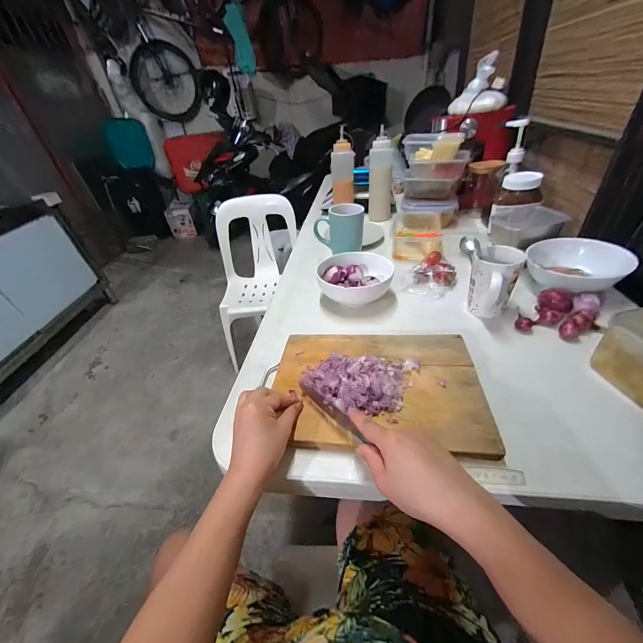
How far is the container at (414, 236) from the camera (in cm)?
84.2
